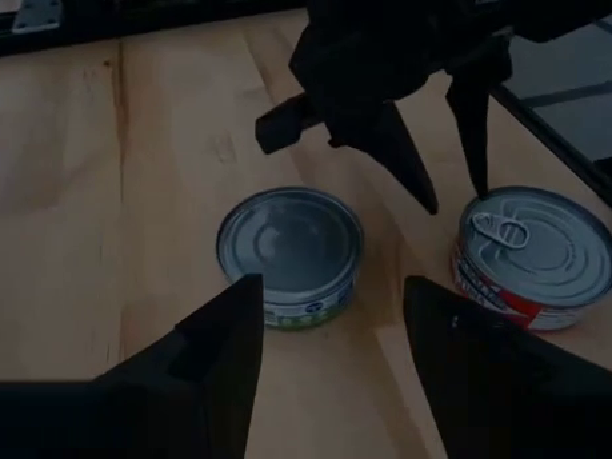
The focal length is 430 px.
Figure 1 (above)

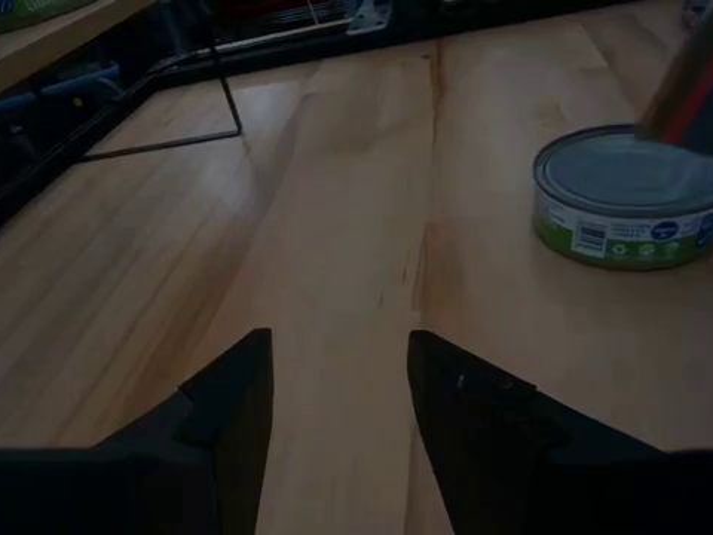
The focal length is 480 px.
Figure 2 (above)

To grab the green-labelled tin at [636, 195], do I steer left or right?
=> Right
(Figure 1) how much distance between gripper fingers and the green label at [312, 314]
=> 5.1 inches
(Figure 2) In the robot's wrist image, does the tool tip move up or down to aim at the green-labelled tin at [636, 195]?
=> Up
